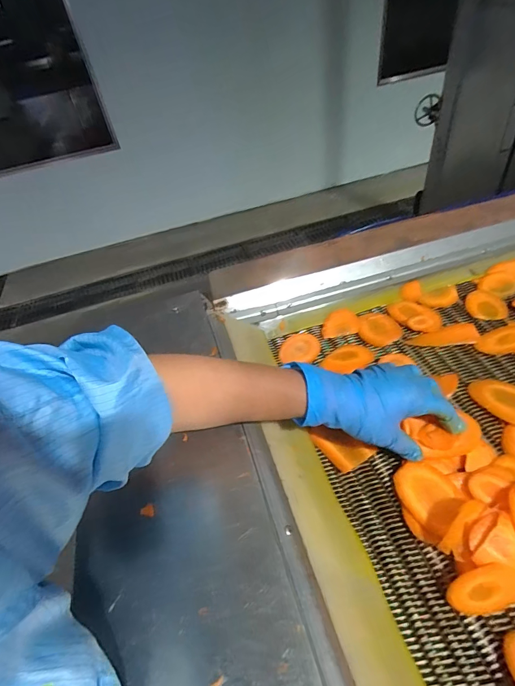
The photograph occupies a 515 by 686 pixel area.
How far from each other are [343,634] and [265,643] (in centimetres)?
5.8

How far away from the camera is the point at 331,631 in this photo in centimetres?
28.1

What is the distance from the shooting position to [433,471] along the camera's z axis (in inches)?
15.38

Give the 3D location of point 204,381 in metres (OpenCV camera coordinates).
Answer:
(-0.049, 0.036, 0.349)

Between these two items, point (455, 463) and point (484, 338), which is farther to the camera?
point (484, 338)

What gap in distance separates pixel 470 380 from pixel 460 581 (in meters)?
0.233

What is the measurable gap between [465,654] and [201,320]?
0.440 meters

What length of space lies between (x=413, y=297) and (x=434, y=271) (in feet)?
0.207

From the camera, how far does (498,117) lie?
1.105 metres

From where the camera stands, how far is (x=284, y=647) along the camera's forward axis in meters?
0.277

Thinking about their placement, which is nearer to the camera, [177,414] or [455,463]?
[177,414]

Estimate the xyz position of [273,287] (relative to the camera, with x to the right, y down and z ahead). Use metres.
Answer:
(0.023, -0.085, 0.579)

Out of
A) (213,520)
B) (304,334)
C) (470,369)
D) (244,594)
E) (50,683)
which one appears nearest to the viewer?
(50,683)

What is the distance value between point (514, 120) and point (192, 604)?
44.30 inches

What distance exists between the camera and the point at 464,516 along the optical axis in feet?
1.110

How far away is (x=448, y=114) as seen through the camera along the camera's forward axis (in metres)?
1.152

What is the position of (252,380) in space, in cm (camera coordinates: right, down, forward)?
(-0.5, 3.6, 35.4)

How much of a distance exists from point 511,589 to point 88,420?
0.358 meters

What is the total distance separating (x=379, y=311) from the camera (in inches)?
22.37

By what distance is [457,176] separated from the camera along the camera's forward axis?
124.8cm

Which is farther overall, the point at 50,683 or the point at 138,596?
the point at 138,596

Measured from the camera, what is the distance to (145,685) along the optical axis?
272 mm

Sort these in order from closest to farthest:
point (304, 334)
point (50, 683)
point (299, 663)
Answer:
1. point (50, 683)
2. point (299, 663)
3. point (304, 334)
